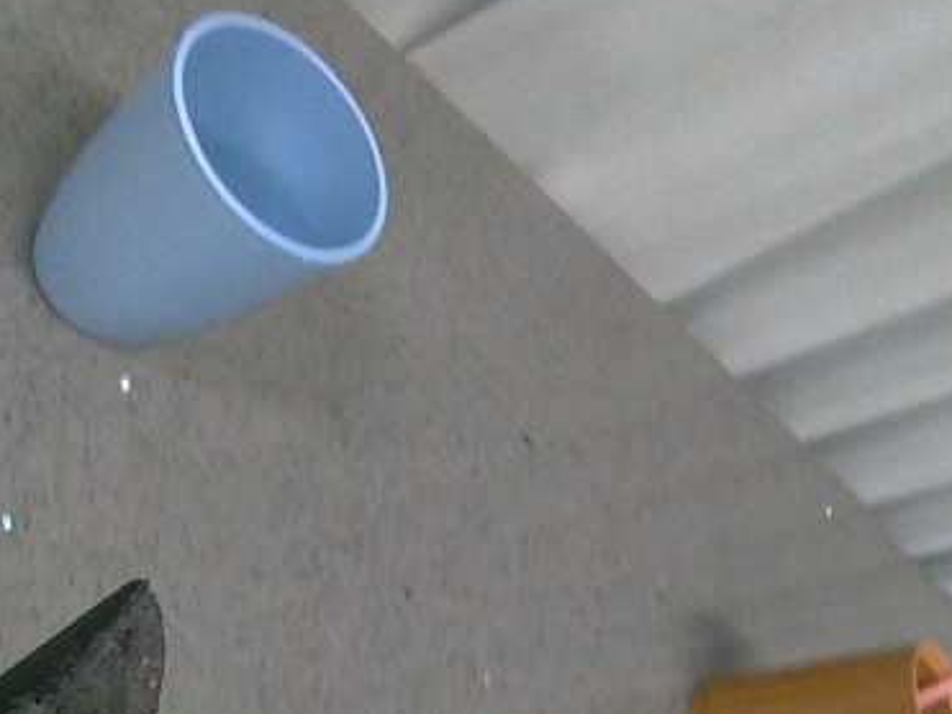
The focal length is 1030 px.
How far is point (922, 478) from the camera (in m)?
0.88
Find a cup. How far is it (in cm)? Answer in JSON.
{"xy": [257, 150], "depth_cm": 34.6}
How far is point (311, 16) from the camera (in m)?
0.51
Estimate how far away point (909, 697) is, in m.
0.49
